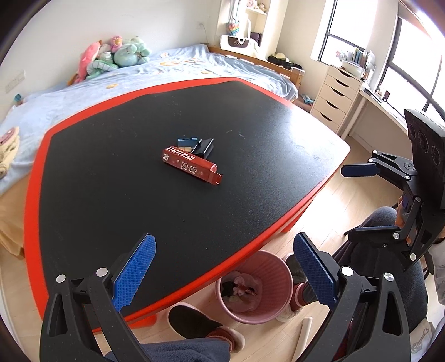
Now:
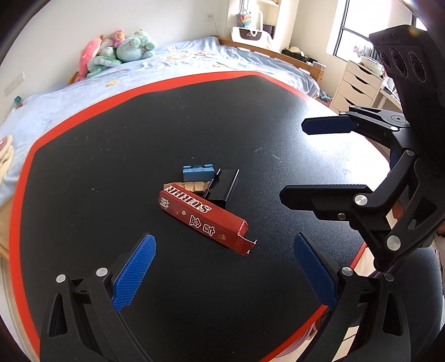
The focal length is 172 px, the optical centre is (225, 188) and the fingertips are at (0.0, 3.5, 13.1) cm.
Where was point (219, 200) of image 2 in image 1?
[199, 153]
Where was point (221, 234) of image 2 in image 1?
[200, 171]
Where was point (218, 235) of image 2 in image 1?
[198, 173]
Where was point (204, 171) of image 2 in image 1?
[191, 140]
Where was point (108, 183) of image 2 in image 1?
[124, 150]
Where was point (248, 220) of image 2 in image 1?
[217, 165]
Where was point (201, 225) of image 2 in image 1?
[188, 167]
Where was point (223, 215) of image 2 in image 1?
[202, 161]
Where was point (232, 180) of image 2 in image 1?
[208, 143]
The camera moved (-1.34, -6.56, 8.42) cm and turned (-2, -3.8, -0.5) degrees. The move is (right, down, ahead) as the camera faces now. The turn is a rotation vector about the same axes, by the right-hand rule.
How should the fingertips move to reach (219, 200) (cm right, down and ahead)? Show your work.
Match in image 1: (199, 153)
Lens distortion: small
With the camera's turn undone = (199, 153) rotated by (2, 3.8, 0.5) degrees = (211, 147)
Disparity in y = 147 - 200 = -53 px
Pixels from centre = 147 - 188 = -41 px
Depth = (focal length · move down - pixels from centre · move ahead) / disparity = (172 · (-6.56) - (-41) · 8.42) / (-53) = (-1128.32 - (-345.22)) / (-53) = -783.1 / (-53) = 14.8 cm
Right of the camera = (x - centre x) · depth / focal length = (219 - 225) · 14.8 / 172 = -0.5 cm
Down from the camera = (y - centre y) · depth / focal length = (200 - 188) · 14.8 / 172 = 1.0 cm
Offset = (right, down, depth) - fingertips = (-0.5, 1.0, 14.8) - (0.0, 3.5, 13.1) = (-0.5, -2.5, 1.7) cm
Between the fingers? no
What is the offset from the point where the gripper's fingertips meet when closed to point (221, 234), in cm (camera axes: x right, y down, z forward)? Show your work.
Match in image 1: (200, 171)
Lens distortion: small
With the camera's turn undone = (200, 171) rotated by (2, 3.8, 0.5) degrees = (212, 165)
Disparity in y = 165 - 234 = -69 px
Pixels from centre = 165 - 188 = -23 px
Depth = (focal length · move down - pixels from centre · move ahead) / disparity = (172 · (-6.56) - (-23) · 8.42) / (-69) = (-1128.32 - (-193.66)) / (-69) = -934.66 / (-69) = 13.5 cm
Right of the camera ≈ -0.3 cm
Down from the camera ≈ 3.8 cm
Offset = (right, down, depth) - fingertips = (-0.3, 3.8, 13.5) - (0.0, 3.5, 13.1) = (-0.3, 0.3, 0.4) cm
Between the fingers? yes
